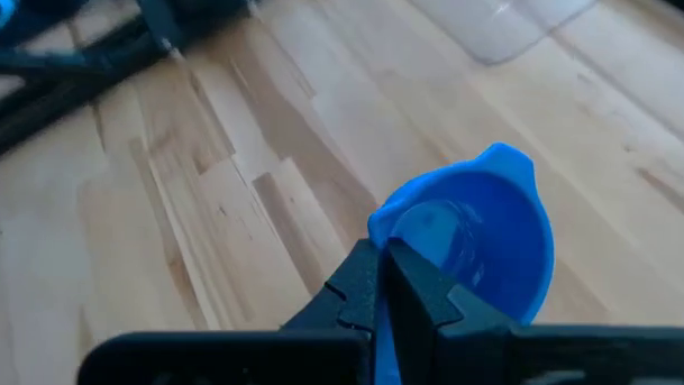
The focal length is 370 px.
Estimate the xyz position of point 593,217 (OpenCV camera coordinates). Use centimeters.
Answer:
(19.1, 1.9, 27.1)

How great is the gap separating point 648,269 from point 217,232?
342 mm

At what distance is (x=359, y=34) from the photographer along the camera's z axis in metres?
0.392

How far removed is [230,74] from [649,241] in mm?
416

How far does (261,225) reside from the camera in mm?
330

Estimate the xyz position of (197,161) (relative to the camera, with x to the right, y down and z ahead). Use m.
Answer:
(-0.148, -0.032, 0.374)

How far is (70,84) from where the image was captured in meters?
0.436

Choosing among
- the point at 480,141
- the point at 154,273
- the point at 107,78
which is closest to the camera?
the point at 480,141

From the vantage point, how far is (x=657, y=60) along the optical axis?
0.306 meters

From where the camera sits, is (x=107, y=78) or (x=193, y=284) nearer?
(x=193, y=284)

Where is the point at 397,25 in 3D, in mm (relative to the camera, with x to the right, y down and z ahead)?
(59, -178, 385)

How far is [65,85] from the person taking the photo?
0.437 m

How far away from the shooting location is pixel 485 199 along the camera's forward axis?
0.126 metres

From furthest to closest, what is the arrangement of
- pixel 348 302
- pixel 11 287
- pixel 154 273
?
pixel 11 287 > pixel 154 273 > pixel 348 302

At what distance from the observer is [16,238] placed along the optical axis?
38.8cm

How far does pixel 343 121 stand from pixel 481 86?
133 millimetres

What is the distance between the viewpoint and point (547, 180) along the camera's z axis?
0.948ft

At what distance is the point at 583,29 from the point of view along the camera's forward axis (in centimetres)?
33.3

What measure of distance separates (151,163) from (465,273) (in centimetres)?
36.0

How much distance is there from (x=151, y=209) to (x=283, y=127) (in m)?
0.155

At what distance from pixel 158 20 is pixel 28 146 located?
0.721 feet

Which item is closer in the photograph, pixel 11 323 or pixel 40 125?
pixel 11 323
